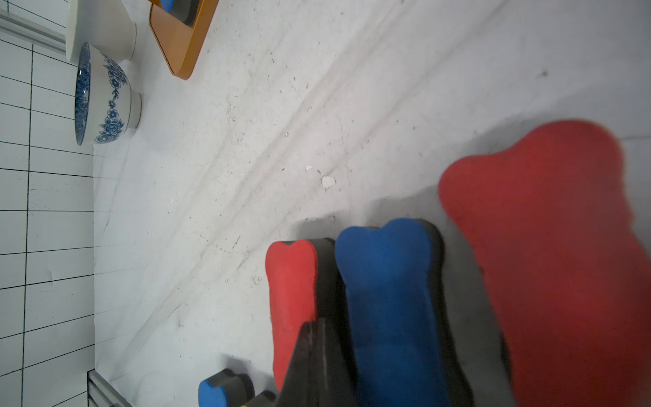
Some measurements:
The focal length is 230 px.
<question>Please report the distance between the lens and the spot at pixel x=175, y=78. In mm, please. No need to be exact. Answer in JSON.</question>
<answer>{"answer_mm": 252}</answer>
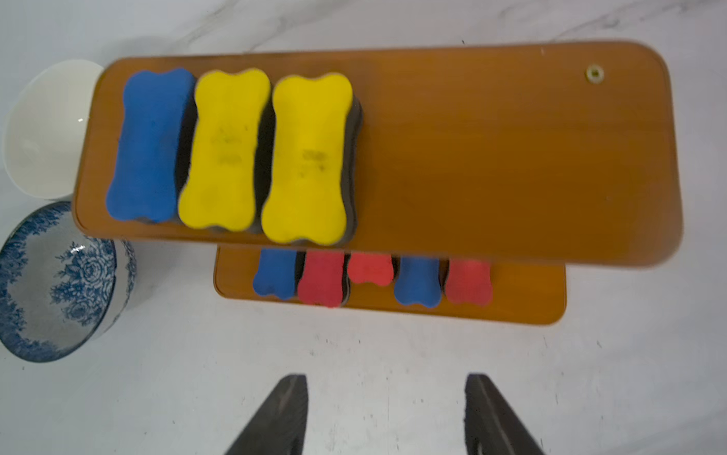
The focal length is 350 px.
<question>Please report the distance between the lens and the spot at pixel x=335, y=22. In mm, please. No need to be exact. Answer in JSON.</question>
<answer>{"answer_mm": 347}</answer>
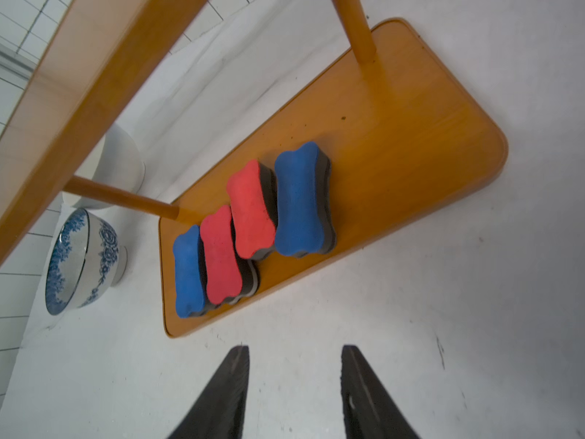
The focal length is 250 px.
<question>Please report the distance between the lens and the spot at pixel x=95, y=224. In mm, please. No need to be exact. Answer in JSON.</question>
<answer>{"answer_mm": 294}</answer>
